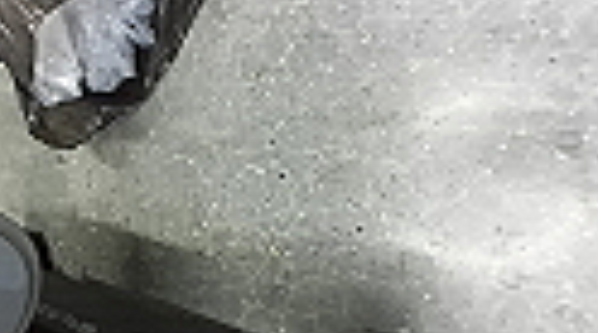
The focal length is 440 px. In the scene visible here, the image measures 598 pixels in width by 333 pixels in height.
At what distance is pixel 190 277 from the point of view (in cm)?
53.2

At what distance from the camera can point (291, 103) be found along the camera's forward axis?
1.425ft

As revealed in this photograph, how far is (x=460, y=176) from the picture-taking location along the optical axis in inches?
14.84

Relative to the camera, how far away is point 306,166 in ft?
1.436

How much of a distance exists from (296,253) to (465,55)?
243mm

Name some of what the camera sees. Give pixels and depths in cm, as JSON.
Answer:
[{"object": "floor", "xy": [339, 142], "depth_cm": 41.9}]

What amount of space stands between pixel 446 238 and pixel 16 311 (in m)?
0.345

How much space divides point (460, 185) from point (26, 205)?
65.8 cm

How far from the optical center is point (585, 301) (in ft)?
1.143

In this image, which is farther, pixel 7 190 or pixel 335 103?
pixel 7 190

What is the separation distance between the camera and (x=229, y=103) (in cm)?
46.7

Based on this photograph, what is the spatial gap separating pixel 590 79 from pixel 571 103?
0.75 inches

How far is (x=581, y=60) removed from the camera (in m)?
0.331

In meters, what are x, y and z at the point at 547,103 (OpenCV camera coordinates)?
(0.183, -0.046, 0.343)

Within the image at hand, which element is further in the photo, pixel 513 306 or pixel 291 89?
pixel 291 89

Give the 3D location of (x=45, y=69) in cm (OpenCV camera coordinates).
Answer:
(-24.7, -9.5, 40.9)

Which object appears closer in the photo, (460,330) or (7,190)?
(460,330)

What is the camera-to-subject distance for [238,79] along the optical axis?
45.7 cm
